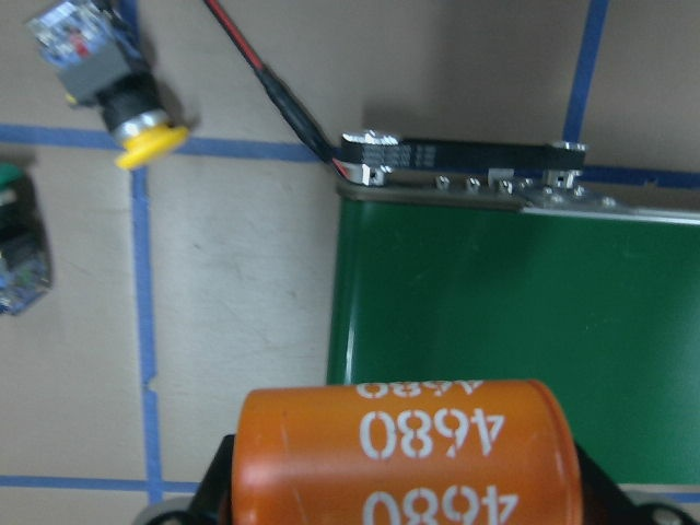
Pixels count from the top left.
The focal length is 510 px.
Query: Find the distance between point 316,188 and point 20,174. Use millimetres. No need to be exact. Leave out the unit.
Result: 157
Query: How far is it from point 321,422 over to point 226,418? Use millimetres. No need to be exact. Leave out the unit.
Result: 249
Query: Between point 103,251 and point 677,195, how far is it? Use millimetres. No need to be exact. Leave out the unit.
Result: 339
Query: Estimate the camera's range to point 103,251. Use millimetres. No need to be exact. Leave out the unit.
Result: 296
Query: How far from the camera would you say point 677,195 is? Use millimetres. No need to be exact. Leave out the unit.
Result: 298
Query: what depth is point 10,364 at
Use millimetres. No need to be exact. Leave out the unit.
Result: 317
Query: From where this photo was taken, how far away is point 316,188? Use millimetres. No need to be exact. Leave out the unit.
Result: 287
Query: i need the depth for point 20,174
Use millimetres. No need to be exact. Leave out the unit.
Result: 268
